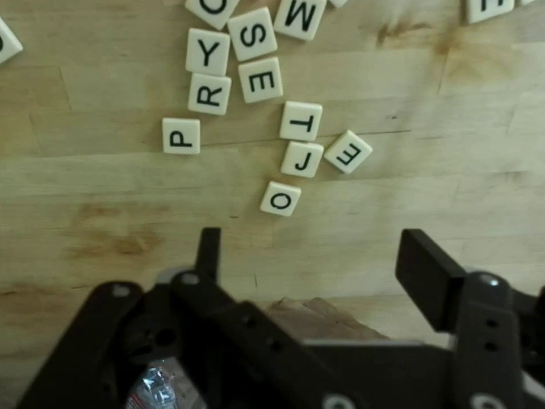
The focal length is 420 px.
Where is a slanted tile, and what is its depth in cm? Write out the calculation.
Position in the image: (348, 151)
Endpoints: (335, 166), (360, 138)
Size in pixels = √((360 - 335)² + (166 - 138)²) = 38 px
Actual size ≈ 1.9 cm
Distance from the camera = focal length × actual size / size in pixels = 420 × 1.9 / 38 = 21.0 cm
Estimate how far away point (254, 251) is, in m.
0.260
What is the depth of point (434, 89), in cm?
20.4
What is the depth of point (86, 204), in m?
0.237
